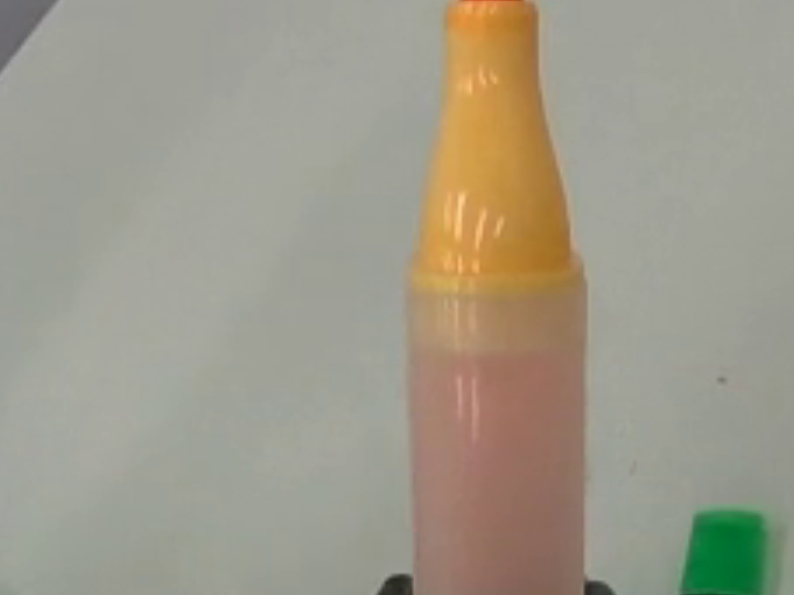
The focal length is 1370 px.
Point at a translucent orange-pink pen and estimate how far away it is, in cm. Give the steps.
Position in the image: (498, 288)
Edges: (417, 540), (582, 540)
Size in the image = 582 − 417 = 165 px
Real size ≈ 1.3 cm
Depth = focal length × real size ÷ size in the image = 1370 × 1.3 ÷ 165 = 10.8 cm
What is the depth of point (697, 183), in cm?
56.6
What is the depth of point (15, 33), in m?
0.900
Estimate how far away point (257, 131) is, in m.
0.701
